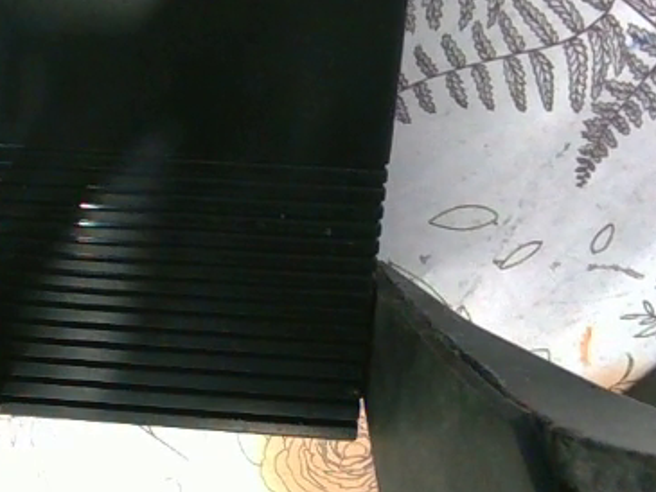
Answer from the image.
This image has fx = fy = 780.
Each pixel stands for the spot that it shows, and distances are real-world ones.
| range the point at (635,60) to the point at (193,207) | 3.3 inches |
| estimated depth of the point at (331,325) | 5.2 inches |
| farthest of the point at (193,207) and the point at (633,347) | The point at (633,347) |
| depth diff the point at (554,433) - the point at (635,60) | -2.8 inches |
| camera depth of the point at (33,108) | 4.5 inches |
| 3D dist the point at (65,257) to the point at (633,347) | 4.5 inches |
